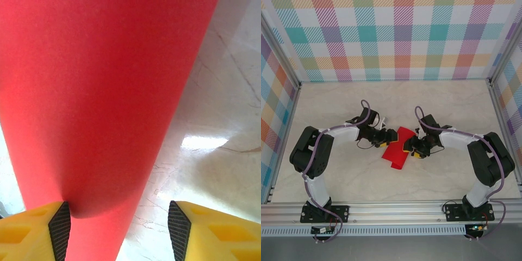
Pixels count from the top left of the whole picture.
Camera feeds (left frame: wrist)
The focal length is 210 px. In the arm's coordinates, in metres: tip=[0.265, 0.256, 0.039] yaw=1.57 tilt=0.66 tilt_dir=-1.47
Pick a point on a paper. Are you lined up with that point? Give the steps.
Paper: pixel (91, 92)
Going straight down, the gripper lands at: (118, 211)
Gap right in the image ≈ -0.003 m
Gap up in the image ≈ 0.056 m
Image right, in the arm's axes = (cos(yaw), sin(yaw)) = (cos(1.57), sin(1.57)) = (0.001, 1.000)
Image up, in the arm's axes = (-sin(yaw), cos(yaw)) = (-1.000, 0.001)
Move = gap right * image right + gap up * image up = -0.003 * (0.001, 1.000) + 0.056 * (-1.000, 0.001) = (-0.056, -0.003) m
New position = tip + move = (0.265, 0.256) + (-0.056, -0.003) = (0.209, 0.253) m
Length of the move = sqrt((-0.056)^2 + (-0.003)^2) = 0.056 m
Lined up (within 0.02 m)? 0.056 >= 0.02, so no
